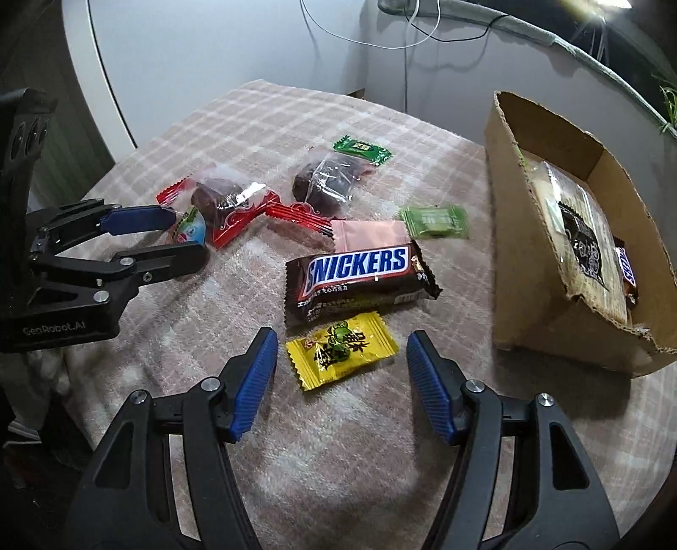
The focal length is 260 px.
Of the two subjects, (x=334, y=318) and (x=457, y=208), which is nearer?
(x=334, y=318)

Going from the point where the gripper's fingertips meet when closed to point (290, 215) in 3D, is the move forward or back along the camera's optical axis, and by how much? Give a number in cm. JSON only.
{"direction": "forward", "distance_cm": 2.2}

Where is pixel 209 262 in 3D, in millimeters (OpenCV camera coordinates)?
(-80, -3, 146)

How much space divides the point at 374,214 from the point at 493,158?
12.3 centimetres

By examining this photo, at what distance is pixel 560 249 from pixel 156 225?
0.827 feet

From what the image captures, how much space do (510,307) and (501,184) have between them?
3.68 inches

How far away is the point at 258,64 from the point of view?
350 millimetres

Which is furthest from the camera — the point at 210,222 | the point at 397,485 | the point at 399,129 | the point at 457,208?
the point at 399,129

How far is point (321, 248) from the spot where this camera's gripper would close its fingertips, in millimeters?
55

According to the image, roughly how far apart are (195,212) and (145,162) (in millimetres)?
192

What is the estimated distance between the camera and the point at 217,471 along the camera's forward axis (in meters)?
0.041

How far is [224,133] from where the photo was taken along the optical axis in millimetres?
240

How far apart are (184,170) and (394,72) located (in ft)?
2.017

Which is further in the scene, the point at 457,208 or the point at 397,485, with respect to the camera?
the point at 457,208

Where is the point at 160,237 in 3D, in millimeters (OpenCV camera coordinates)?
(-133, -22, 158)

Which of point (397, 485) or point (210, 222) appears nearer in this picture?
point (397, 485)

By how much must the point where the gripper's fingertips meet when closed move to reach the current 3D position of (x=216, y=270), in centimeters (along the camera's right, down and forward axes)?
(-7.5, -3.5, 1.4)

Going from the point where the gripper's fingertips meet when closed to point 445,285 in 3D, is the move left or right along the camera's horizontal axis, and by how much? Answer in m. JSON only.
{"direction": "right", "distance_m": 0.058}

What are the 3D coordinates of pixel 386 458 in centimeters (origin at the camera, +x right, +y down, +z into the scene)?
(2.0, 8.3, 9.0)

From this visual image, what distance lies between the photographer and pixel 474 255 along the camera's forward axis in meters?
0.149

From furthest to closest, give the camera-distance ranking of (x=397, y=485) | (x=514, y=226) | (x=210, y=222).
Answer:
(x=210, y=222)
(x=514, y=226)
(x=397, y=485)

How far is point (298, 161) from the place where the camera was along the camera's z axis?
202 mm

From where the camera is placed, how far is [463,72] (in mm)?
431

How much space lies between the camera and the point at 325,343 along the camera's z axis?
109 mm

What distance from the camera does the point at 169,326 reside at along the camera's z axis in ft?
0.403

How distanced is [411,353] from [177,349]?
0.391 feet

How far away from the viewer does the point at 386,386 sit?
10.8 cm
